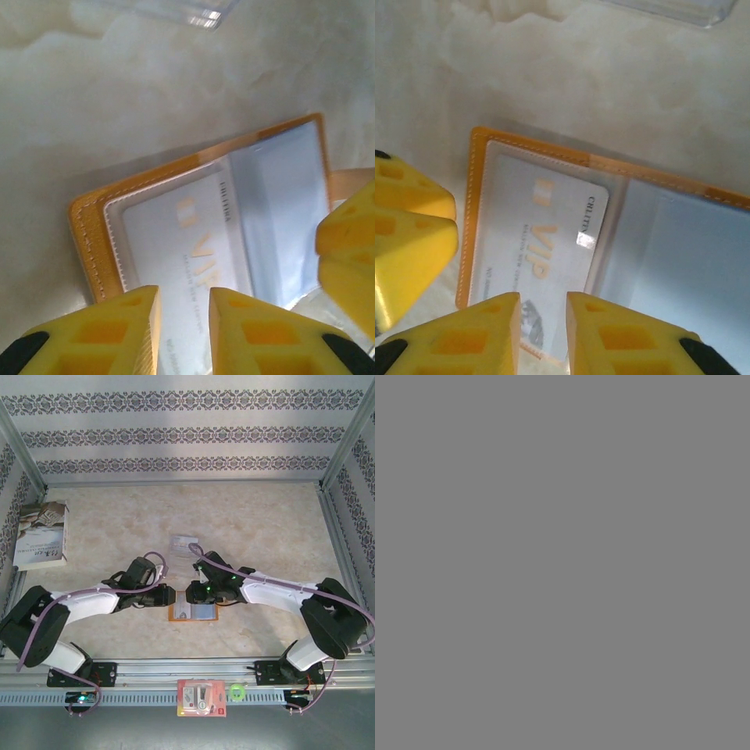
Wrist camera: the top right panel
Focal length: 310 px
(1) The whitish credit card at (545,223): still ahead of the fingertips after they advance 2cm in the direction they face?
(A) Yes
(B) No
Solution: A
